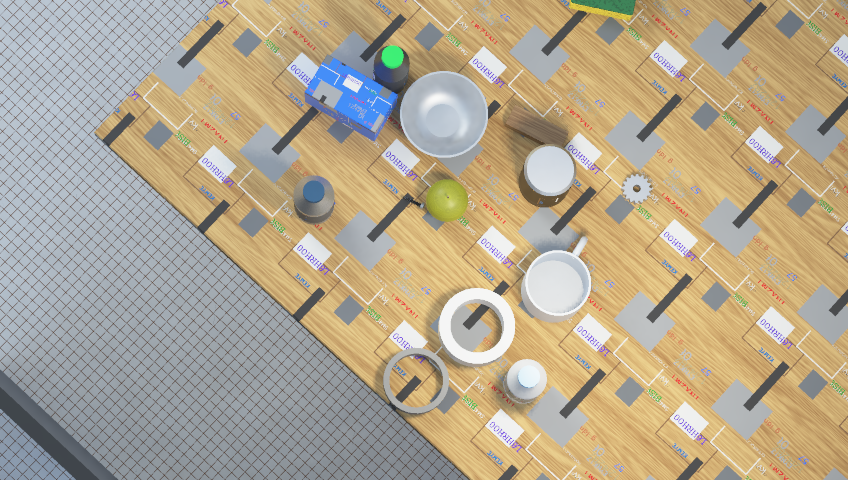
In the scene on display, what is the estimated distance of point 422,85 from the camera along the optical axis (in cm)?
374.8

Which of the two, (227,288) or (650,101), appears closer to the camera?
(650,101)

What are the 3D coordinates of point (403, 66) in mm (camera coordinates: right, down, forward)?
(-29, -242, 3660)

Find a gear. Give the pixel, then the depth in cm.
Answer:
(640,185), 375.2 cm

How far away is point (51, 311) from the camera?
15.141 ft

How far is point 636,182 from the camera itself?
3.75 m

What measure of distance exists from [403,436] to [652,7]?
1.11 metres

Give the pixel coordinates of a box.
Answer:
(350, 97)

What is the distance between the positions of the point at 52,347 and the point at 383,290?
1.06 m

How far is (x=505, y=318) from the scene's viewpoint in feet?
12.09

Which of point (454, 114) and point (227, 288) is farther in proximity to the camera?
point (227, 288)

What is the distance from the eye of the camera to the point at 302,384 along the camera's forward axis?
4612 mm

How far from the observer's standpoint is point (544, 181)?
3.65 m

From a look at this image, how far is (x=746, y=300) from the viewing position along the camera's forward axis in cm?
375.0

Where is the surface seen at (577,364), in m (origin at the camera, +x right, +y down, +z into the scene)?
(0.218, 0.177, 3.728)

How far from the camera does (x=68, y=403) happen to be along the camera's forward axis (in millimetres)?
4593

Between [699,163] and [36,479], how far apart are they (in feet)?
4.71

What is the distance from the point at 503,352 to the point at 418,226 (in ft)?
0.74
